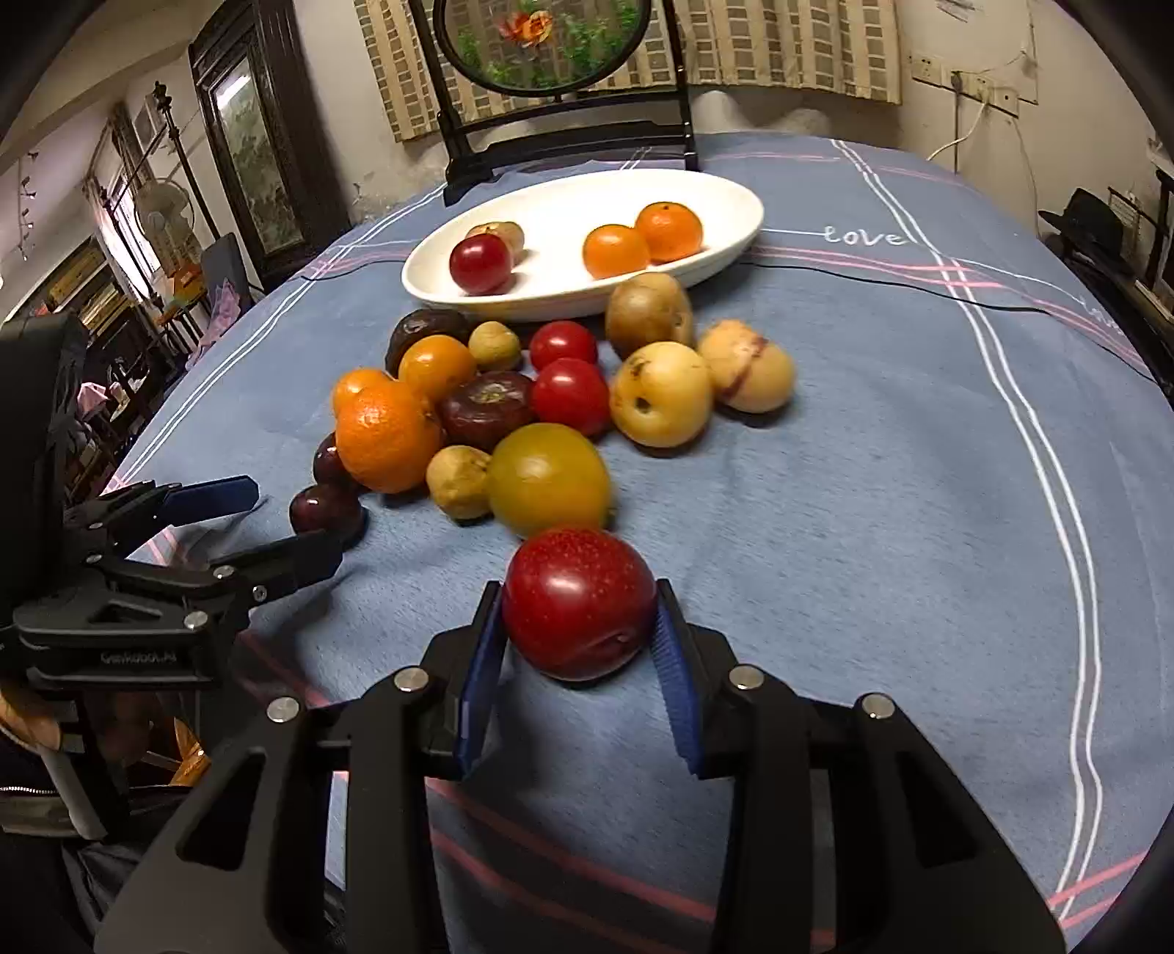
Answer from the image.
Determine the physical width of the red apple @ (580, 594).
~0.037 metres
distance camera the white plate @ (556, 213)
~0.352 metres
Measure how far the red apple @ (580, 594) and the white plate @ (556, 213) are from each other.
~0.365 metres
